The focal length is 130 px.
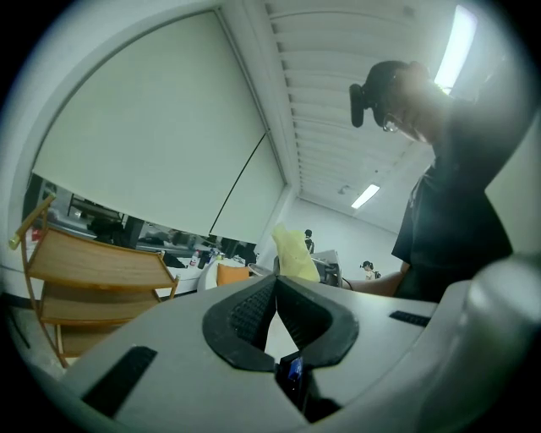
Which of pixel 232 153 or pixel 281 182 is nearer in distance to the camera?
pixel 232 153

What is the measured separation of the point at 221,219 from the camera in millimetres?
1631

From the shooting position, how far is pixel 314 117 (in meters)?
1.56

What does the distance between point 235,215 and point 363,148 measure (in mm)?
2242

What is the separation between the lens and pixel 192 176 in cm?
104.1

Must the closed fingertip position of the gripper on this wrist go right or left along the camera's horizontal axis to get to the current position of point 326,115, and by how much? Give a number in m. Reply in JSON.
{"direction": "right", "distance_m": 0.743}

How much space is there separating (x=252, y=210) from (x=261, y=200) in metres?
0.31

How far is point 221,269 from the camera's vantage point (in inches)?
50.81

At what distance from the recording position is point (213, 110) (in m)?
0.93

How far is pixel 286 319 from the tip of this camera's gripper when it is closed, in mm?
40

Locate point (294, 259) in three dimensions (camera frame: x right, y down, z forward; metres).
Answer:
(0.024, 0.048, 0.133)

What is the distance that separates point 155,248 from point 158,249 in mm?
48

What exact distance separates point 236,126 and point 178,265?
160.2cm

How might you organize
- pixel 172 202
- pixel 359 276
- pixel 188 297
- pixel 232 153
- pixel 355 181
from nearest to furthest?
pixel 188 297, pixel 172 202, pixel 232 153, pixel 355 181, pixel 359 276

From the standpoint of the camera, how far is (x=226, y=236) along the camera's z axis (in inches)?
72.52

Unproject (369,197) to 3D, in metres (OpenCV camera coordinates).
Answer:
(1.836, -0.322, 2.068)

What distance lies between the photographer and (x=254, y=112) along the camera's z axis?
1400 millimetres

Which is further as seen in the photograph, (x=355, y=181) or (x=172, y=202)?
(x=355, y=181)

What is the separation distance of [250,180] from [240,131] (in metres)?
0.74

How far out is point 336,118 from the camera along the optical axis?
55.68 inches

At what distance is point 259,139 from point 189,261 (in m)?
1.86

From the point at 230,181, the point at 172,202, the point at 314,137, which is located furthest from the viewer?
the point at 314,137

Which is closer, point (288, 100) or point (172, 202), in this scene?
point (172, 202)

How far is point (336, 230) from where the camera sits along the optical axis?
3540 millimetres

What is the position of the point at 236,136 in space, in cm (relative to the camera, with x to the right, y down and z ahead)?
(-42.2, -90.7, 132.3)

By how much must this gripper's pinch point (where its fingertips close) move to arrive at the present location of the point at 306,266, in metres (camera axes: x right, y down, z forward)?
(0.028, 0.003, 0.019)

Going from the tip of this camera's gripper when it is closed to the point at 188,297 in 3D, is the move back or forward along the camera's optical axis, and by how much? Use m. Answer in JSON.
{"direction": "back", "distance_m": 0.047}
